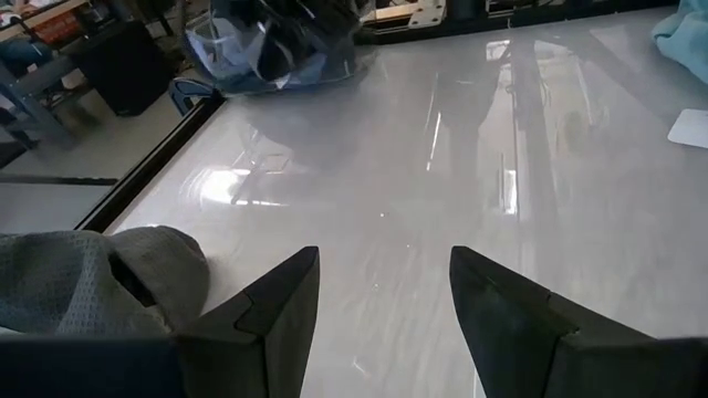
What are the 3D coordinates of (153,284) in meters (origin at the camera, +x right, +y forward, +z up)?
(-0.146, 0.257, -0.059)

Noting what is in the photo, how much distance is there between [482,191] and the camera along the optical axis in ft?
0.99

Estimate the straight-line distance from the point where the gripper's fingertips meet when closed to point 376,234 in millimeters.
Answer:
189

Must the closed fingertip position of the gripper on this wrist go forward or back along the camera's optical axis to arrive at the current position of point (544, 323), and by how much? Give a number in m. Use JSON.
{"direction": "back", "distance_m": 0.047}

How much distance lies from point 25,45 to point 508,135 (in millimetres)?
3728

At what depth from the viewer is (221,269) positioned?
316 millimetres

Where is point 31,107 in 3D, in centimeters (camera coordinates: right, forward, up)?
(-256.0, 279.7, 74.8)

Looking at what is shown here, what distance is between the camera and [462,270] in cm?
9.4

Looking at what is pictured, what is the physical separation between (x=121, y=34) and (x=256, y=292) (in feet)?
12.74

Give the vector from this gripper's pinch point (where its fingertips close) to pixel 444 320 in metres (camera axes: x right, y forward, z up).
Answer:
(0.047, 0.123, -0.057)

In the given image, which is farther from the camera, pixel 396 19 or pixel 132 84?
pixel 132 84

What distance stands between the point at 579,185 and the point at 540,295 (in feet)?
0.82

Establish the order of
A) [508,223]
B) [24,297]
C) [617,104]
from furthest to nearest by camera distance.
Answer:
[617,104] > [508,223] > [24,297]

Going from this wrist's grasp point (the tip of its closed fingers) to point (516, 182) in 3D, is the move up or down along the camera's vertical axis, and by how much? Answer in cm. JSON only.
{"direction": "up", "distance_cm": 3.5}

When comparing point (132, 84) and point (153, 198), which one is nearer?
point (153, 198)

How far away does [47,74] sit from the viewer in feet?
9.20

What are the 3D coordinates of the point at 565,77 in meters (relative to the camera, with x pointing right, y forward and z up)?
(0.227, 0.385, 0.135)

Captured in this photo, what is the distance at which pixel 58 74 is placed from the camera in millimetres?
2860

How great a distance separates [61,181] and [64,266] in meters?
3.14

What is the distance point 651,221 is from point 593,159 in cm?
7.1

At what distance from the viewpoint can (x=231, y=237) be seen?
13.50 inches

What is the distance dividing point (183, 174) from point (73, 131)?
377.9 cm

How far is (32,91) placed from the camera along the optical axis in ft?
8.96

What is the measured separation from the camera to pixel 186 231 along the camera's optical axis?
1.204 ft

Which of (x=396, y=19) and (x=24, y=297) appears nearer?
(x=24, y=297)

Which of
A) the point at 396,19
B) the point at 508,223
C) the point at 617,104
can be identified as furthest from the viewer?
the point at 396,19

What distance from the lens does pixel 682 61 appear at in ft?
1.09
